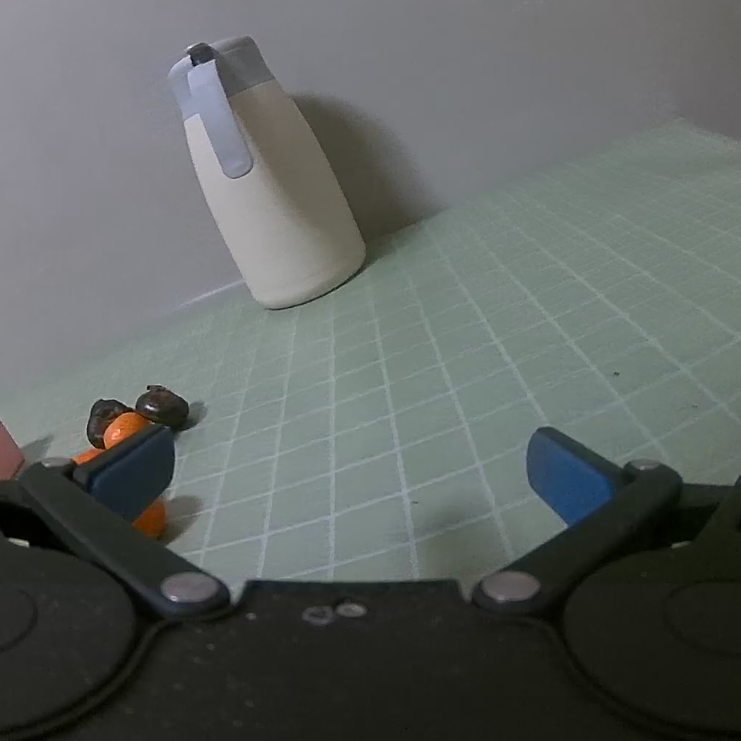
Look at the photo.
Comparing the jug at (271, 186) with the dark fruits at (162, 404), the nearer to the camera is the dark fruits.
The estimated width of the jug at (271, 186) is 12.1 cm.
